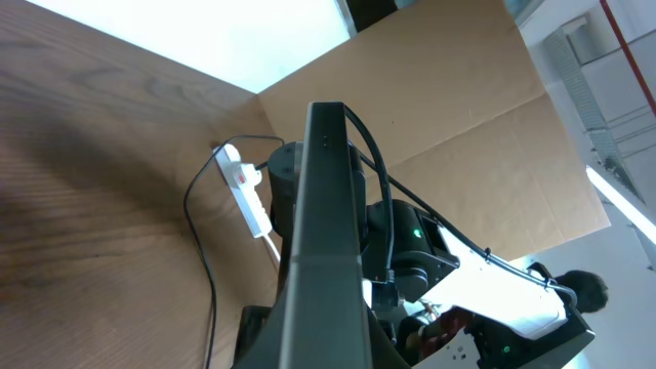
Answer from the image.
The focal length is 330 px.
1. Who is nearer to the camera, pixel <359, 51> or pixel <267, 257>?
pixel <267, 257>
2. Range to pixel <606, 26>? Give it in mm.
~2832 mm
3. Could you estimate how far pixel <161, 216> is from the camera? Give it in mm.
~480 mm
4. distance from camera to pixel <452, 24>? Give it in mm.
~967 mm
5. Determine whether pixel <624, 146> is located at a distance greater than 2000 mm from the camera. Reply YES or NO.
YES
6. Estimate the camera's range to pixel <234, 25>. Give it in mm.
~702 mm
